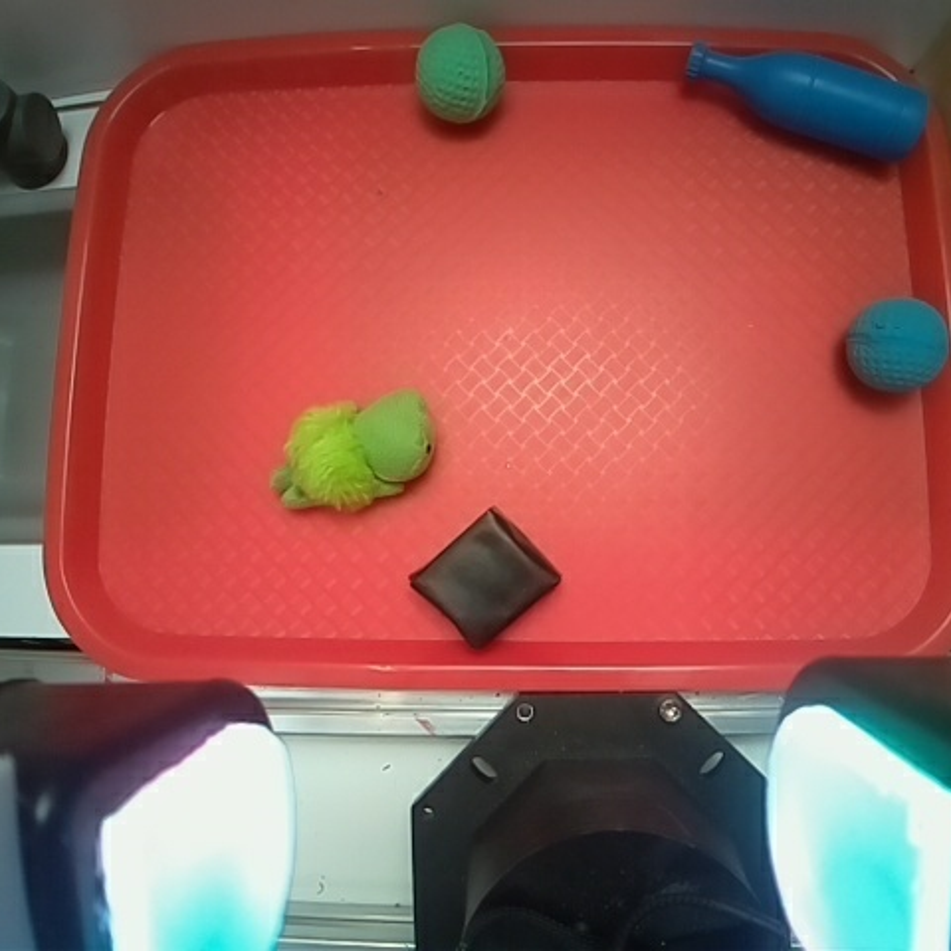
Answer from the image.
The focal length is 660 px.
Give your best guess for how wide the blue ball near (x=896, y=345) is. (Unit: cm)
4.1 cm
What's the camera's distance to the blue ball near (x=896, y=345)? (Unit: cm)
26.1 cm
